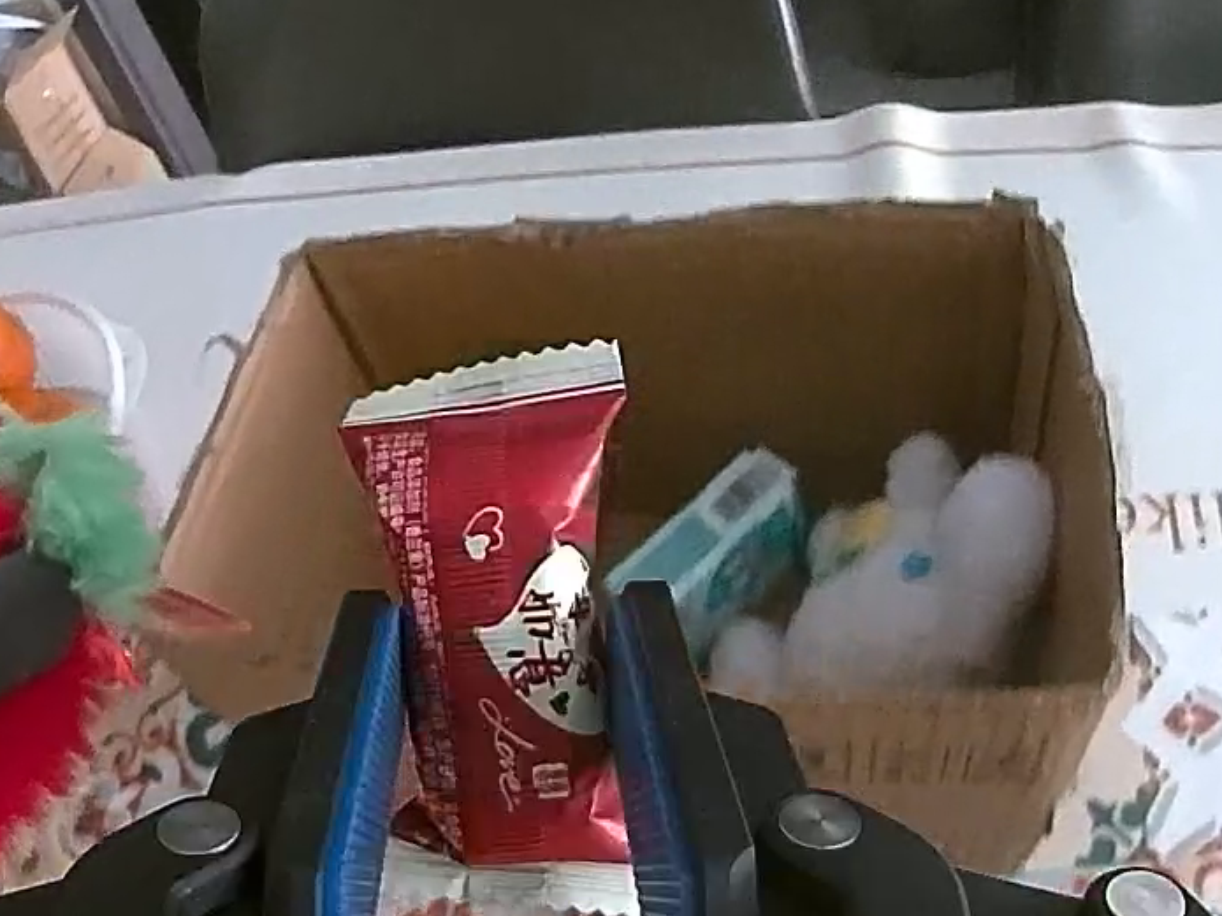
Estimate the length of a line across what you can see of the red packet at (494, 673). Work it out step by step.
Physical size ≈ 5.9 cm
Endpoints: (480, 364), (504, 866)
Apparent size = √((504 − 480)² + (866 − 364)²) = 503 px
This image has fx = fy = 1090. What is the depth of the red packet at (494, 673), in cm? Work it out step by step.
Distance = focal length × physical size ÷ apparent size = 1090 × 5.9 ÷ 503 = 12.8 cm
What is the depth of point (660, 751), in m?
0.088
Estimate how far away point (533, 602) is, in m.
0.113
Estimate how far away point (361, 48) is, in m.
0.629
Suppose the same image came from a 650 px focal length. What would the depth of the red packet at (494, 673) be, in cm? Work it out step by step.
Distance = focal length × physical size ÷ apparent size = 650 × 5.9 ÷ 503 = 7.6 cm
